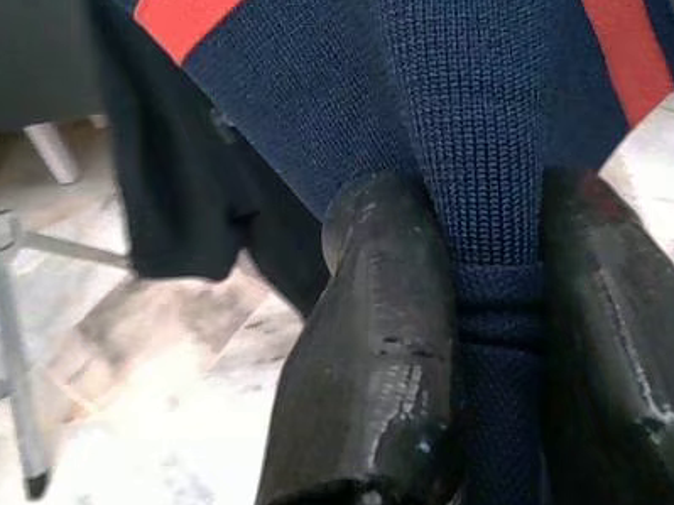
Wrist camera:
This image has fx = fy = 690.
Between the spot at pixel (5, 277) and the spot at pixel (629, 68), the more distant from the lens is the spot at pixel (5, 277).
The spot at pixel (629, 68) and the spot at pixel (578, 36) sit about 0.021 meters from each other.
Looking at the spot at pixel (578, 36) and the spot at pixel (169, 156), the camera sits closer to the spot at pixel (578, 36).
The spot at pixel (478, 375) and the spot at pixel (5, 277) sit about 0.979 meters from each other.
